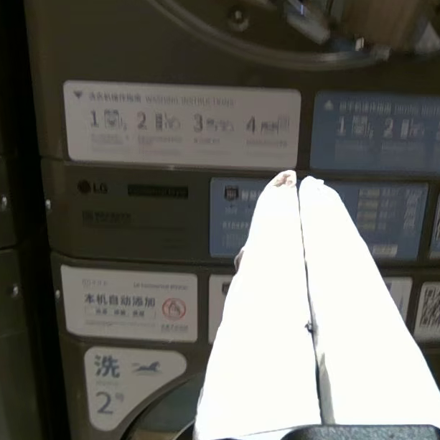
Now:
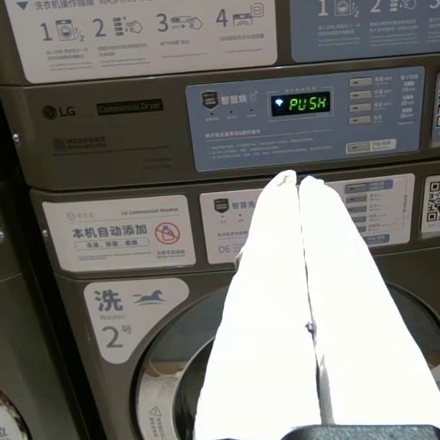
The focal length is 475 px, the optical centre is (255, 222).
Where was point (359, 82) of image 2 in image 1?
[368, 192]
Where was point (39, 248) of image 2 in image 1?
[49, 308]
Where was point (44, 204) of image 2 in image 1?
[63, 267]
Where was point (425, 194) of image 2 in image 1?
[420, 299]
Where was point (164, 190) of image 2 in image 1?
[177, 268]
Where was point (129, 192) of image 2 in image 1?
[144, 266]
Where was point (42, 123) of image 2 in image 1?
[75, 195]
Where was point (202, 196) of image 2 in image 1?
[212, 278]
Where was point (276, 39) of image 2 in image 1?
[297, 148]
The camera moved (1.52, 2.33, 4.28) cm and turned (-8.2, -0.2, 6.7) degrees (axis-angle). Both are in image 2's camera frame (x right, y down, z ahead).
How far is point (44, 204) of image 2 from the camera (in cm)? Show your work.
Same point in image 1: (63, 267)
Lens distortion: small
Corrected for the turn = (63, 267) rotated by (8.2, 0.2, -6.7) degrees = (69, 221)
Disparity in x = 69 - 44 = 25 px
Pixels from centre = 69 - 255 = -186 px
Depth = (focal length * move right - pixels from centre * move ahead) / disparity = (475 * 1.52 - (-186) * 4.28) / 25 = (722 - (-796.08)) / 25 = 1518.08 / 25 = 60.7 cm
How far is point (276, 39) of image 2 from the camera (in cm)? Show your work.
Same point in image 1: (297, 148)
Lens distortion: small
Corrected for the turn = (297, 148) rotated by (8.2, 0.2, -6.7) degrees = (287, 72)
Disparity in y = 72 - 39 = 33 px
Pixels from centre = 72 - 222 = -150 px
Depth = (focal length * move down - pixels from centre * move ahead) / disparity = (475 * 2.33 - (-150) * 4.28) / 33 = (1106.75 - (-642)) / 33 = 1748.75 / 33 = 53.0 cm
